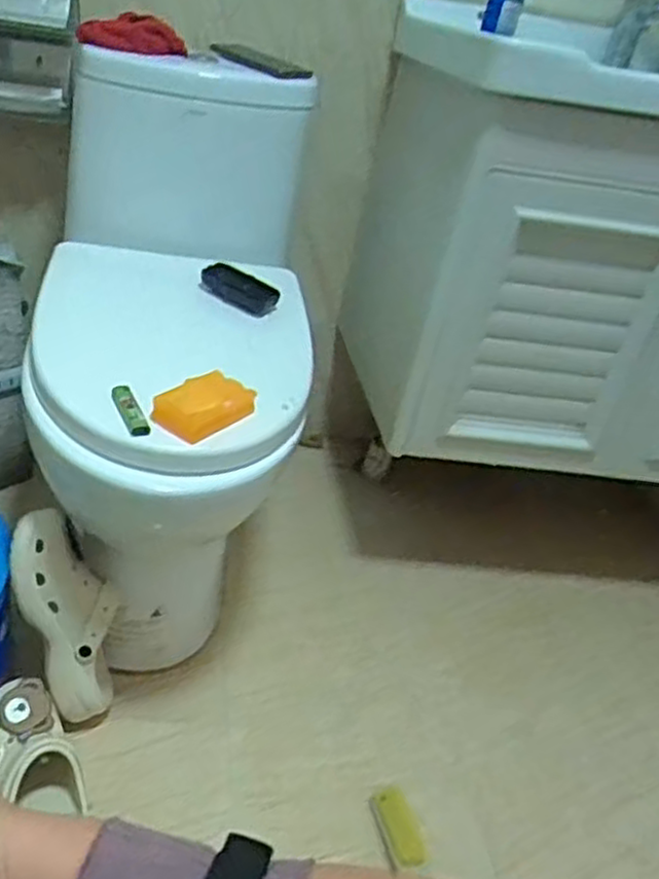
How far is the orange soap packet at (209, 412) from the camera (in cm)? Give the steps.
Edge pixels: (161, 427), (243, 385)
Actual size ~ 9.7 cm
Apparent size = sqrt((243 - 161)**2 + (427 - 385)**2) = 92 px
Focal length ~ 760 px
Distance = focal length * actual size / apparent size = 760 * 9.7 / 92 = 80.1 cm
